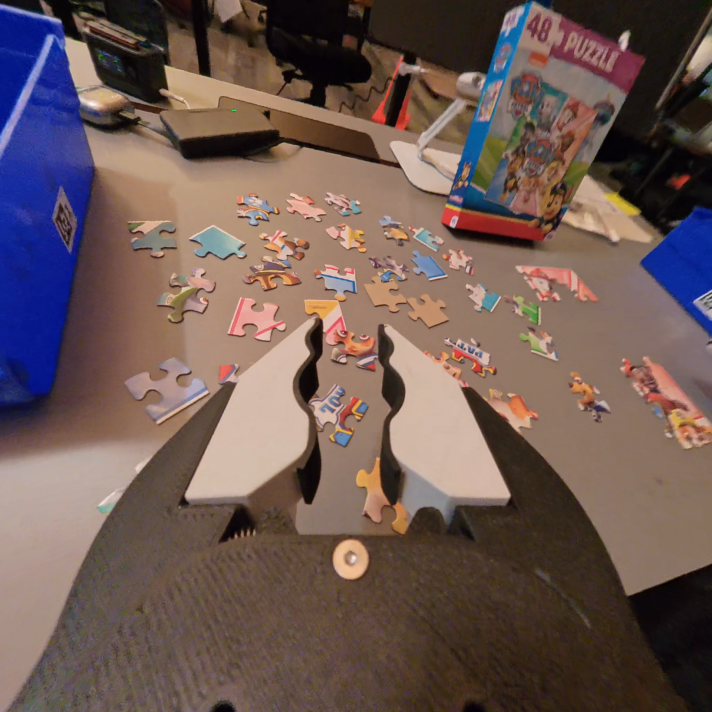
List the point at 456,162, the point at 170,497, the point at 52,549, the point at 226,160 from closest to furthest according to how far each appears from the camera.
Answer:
the point at 170,497
the point at 52,549
the point at 226,160
the point at 456,162

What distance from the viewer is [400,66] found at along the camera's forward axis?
1.163ft

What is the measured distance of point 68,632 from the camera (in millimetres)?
45

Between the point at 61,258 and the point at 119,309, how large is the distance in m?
0.046

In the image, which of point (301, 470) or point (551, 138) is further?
point (551, 138)

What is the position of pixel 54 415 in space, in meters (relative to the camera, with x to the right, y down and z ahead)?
(-0.176, 0.035, 0.175)

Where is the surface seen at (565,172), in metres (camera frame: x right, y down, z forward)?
(0.285, -0.249, 0.407)

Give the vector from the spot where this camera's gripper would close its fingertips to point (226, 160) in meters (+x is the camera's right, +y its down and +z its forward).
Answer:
(-0.162, -0.230, 0.222)

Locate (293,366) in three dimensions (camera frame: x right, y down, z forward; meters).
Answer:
(-0.021, 0.004, 0.103)

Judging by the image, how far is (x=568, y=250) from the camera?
1.663ft

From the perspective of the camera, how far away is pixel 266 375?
99mm

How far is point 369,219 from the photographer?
390mm

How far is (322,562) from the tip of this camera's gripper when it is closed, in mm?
114

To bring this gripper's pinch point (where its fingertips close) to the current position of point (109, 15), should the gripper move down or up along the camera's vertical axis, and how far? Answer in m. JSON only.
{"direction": "up", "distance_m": 0.420}

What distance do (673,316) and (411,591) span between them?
2.182 feet

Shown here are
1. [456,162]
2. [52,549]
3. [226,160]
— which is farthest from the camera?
[456,162]

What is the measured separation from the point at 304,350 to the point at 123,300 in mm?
201

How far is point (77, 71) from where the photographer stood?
1.294 feet

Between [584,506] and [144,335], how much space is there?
365 mm

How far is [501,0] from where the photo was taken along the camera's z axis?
335 millimetres

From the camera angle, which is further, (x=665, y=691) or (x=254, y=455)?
(x=254, y=455)

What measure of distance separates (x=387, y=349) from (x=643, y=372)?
16.41 inches

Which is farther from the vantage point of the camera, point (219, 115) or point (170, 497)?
point (219, 115)

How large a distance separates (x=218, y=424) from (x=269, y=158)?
0.442 metres

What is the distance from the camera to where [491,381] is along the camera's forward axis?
11.36 inches

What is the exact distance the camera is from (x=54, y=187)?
0.667 feet

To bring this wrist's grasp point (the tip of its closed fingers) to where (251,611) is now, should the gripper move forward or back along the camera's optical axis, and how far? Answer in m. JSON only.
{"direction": "back", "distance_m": 0.108}
